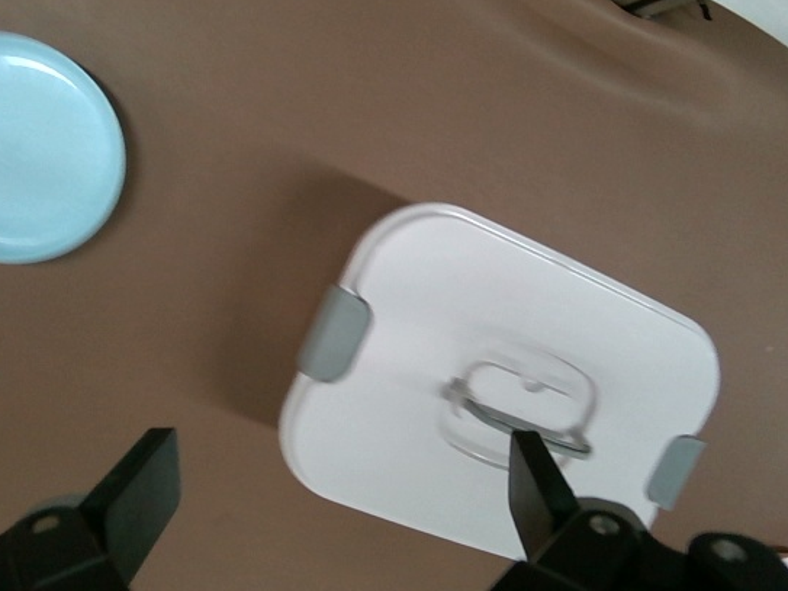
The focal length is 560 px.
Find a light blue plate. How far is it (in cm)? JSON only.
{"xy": [18, 148], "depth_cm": 47.5}
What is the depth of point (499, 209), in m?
0.56
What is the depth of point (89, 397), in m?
0.52
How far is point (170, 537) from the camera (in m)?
0.56
